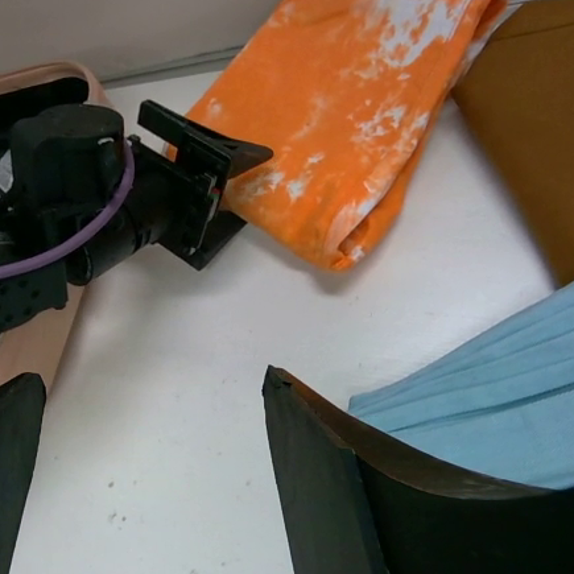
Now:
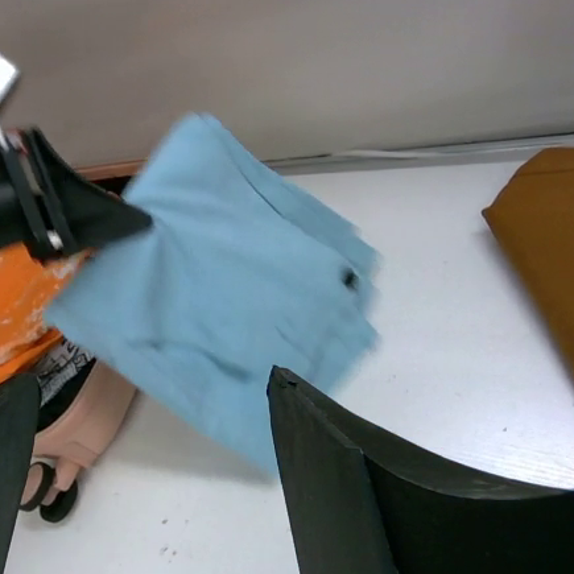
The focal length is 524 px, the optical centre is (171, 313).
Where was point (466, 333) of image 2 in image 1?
[436, 240]
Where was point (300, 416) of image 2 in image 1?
on the gripper
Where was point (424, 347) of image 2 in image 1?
[388, 261]
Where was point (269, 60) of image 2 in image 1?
out of view
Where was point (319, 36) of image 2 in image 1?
out of view
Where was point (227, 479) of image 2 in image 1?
[176, 432]
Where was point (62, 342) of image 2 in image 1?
out of view
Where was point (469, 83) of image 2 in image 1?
out of view
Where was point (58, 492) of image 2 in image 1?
out of view
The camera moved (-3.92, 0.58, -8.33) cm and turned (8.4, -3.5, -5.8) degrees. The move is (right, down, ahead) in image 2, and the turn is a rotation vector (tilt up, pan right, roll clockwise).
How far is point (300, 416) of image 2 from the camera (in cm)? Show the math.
Same point in image 1: it moves with the camera, so can't triangulate
Depth ~ 11.5 cm
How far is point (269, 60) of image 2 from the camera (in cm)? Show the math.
Same point in image 1: out of view, so can't triangulate
Depth ~ 64.7 cm
